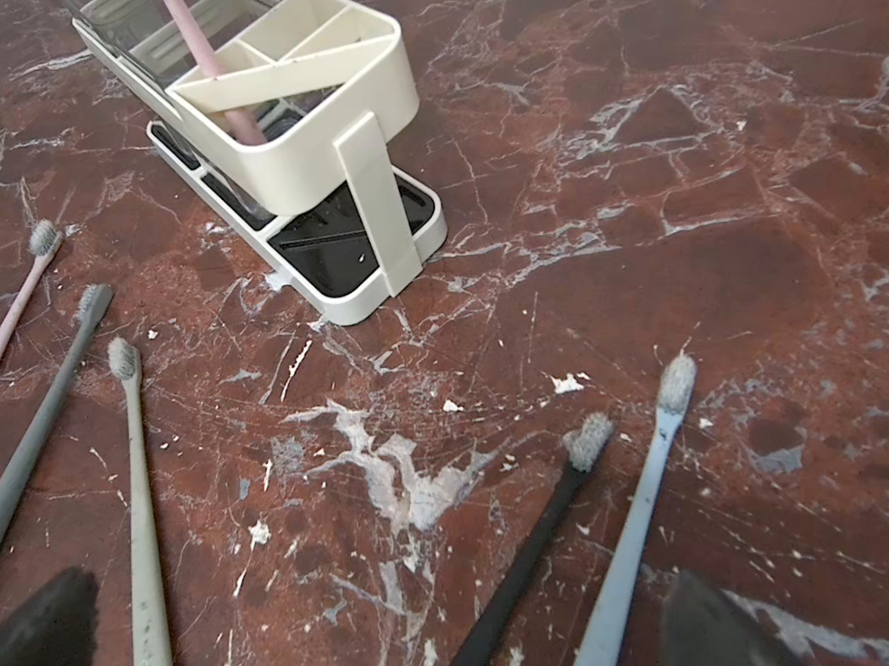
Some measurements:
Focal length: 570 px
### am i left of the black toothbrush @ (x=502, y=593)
yes

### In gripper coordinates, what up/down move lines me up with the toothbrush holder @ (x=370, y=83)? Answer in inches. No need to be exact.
2 up

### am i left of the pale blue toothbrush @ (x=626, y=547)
yes

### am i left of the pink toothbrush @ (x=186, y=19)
no

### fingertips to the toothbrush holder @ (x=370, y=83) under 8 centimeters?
no

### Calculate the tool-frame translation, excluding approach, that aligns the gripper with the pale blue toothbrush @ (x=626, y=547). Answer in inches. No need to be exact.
3 to the right, 3 down

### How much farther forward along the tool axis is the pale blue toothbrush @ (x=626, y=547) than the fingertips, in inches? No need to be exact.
3

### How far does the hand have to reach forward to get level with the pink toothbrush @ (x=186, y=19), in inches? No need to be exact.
7

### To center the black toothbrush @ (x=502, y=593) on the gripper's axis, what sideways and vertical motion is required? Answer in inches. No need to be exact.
2 to the right, 4 down

